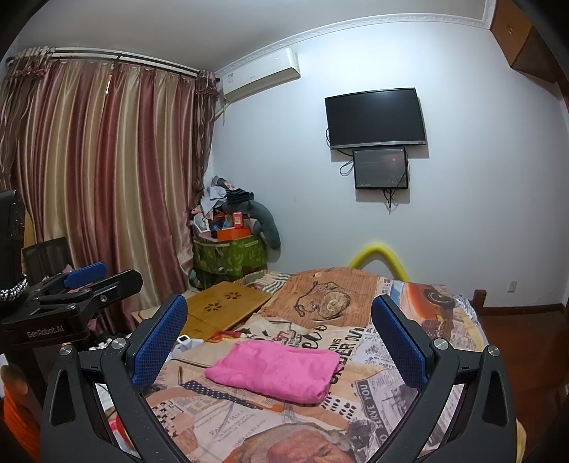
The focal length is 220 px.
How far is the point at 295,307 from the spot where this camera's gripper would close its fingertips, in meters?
0.738

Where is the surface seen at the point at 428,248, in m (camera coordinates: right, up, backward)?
(1.100, -0.085, -1.332)

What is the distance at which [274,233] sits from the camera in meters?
1.937

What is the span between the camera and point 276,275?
1.336m

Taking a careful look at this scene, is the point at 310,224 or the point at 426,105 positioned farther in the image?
the point at 310,224

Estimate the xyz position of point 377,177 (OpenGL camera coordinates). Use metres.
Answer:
(0.698, 0.409, -1.394)

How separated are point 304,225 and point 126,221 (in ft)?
4.868

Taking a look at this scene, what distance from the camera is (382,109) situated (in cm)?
125.7

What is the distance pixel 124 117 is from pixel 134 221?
91.6 centimetres

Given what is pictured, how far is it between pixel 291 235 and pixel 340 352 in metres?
1.505

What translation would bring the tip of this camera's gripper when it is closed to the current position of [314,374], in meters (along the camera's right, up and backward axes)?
(0.072, -0.243, -0.250)

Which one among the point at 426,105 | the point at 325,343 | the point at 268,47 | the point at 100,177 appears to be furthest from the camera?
the point at 268,47

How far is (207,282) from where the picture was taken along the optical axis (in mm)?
2081

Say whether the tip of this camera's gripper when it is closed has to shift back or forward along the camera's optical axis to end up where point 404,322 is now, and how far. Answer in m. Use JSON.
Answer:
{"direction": "back", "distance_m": 0.051}

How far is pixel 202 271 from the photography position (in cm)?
207.3

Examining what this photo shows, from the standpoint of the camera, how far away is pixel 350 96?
4.440 feet

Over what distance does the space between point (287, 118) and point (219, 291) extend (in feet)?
5.006

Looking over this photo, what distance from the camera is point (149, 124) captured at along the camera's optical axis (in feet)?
5.129

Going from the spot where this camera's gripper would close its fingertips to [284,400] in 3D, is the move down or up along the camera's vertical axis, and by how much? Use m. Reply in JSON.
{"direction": "down", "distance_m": 0.279}

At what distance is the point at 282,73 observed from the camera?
1.565m

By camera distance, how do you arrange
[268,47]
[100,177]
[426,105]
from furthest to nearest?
[268,47] > [100,177] > [426,105]

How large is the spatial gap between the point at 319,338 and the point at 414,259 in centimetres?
122.2

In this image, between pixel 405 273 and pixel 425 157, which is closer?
pixel 425 157

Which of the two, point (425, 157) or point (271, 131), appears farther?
point (271, 131)

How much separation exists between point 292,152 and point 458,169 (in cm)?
135.8

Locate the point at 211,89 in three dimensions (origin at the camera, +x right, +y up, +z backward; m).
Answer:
(-0.746, 1.632, -1.982)

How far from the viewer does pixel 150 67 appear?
56.28 inches
